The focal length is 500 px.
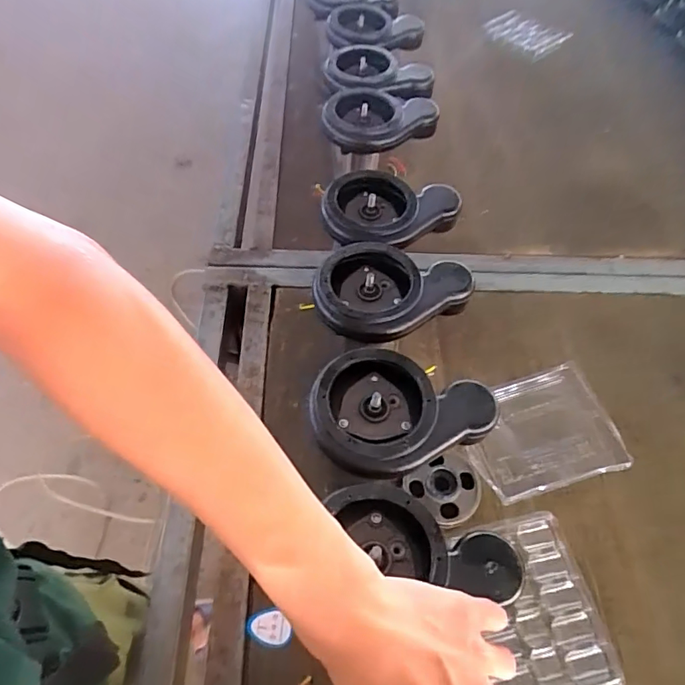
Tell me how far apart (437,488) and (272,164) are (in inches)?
24.66

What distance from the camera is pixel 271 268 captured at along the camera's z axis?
77.2cm

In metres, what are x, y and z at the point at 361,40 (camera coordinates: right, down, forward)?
(0.032, -0.510, 0.844)

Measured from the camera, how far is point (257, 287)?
76.0cm

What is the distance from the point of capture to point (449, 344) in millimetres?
691

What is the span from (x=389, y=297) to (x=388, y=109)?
335 mm

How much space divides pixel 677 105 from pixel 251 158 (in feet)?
3.356

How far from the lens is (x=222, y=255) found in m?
0.798

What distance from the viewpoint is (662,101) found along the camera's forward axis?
1.202 metres

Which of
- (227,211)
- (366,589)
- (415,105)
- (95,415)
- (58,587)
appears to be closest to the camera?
(95,415)

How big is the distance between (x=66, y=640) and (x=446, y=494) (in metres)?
0.383

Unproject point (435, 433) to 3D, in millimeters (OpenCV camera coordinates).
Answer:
(83, 80, 442)

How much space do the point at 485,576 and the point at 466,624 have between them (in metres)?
0.077

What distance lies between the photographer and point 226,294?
734 millimetres

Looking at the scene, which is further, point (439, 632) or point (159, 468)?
point (439, 632)

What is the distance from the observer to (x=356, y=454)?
1.411ft

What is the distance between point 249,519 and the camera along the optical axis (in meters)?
0.266

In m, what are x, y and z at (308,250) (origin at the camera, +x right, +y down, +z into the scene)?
(-0.055, -0.150, 0.816)

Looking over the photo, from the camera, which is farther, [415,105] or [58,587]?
[415,105]

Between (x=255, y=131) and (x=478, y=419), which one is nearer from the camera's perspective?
(x=478, y=419)

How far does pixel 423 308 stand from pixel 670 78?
116.9 centimetres

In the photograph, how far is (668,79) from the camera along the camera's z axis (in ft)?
4.011

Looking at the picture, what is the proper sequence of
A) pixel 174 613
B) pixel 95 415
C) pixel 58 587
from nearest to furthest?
pixel 95 415
pixel 58 587
pixel 174 613
